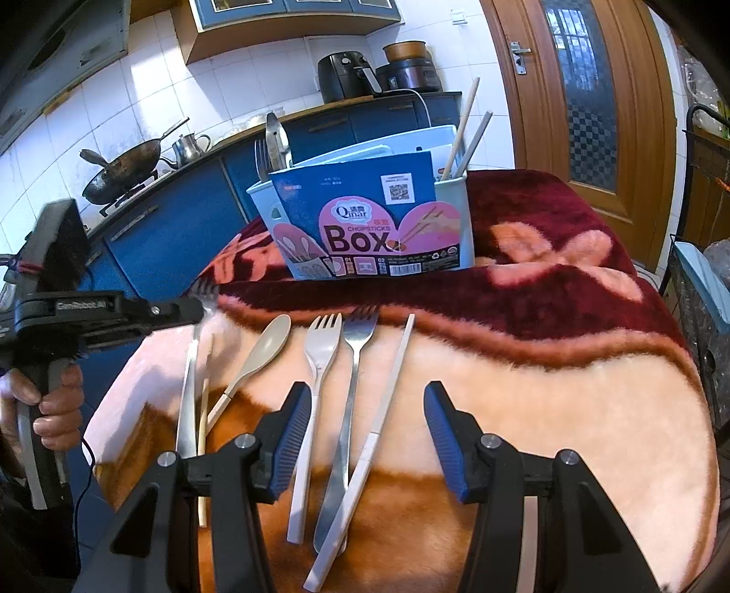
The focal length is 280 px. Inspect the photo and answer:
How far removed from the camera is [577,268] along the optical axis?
0.589ft

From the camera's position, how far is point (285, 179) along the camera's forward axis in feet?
0.604

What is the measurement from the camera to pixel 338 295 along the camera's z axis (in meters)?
0.242

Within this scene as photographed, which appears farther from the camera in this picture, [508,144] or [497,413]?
[508,144]

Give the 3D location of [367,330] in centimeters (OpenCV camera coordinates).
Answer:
(0.1, 0.9, 18.7)

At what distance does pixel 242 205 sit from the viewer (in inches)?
27.02

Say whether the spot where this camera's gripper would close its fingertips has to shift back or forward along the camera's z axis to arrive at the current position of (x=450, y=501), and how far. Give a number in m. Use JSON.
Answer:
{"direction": "back", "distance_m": 0.028}

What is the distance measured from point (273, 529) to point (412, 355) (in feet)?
0.430

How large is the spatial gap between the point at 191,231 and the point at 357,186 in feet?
2.118

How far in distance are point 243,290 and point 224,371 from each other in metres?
0.119

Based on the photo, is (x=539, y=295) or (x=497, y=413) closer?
(x=497, y=413)

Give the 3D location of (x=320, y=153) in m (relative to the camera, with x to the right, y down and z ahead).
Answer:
(-0.143, -0.523, 0.777)

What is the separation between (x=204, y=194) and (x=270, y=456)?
2.468 feet

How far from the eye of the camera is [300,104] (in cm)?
107.1

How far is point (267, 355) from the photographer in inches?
7.81

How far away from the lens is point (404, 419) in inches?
5.56

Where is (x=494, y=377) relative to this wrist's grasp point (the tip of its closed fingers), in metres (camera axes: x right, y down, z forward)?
(0.071, -0.003, 0.014)

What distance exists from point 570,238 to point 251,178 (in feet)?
2.489

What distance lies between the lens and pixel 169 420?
18.0 centimetres

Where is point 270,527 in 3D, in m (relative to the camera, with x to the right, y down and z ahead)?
(-0.049, 0.109, 0.108)

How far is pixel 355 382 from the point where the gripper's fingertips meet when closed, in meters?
0.037

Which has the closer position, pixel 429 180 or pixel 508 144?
pixel 429 180

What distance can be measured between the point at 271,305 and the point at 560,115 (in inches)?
56.02

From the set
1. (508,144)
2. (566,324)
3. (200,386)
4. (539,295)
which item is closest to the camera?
(566,324)

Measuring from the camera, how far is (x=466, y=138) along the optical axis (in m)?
1.222

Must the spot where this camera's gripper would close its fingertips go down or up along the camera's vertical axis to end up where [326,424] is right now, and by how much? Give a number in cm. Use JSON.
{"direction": "down", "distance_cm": 2.5}

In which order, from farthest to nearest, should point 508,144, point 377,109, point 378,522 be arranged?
point 508,144 > point 377,109 > point 378,522
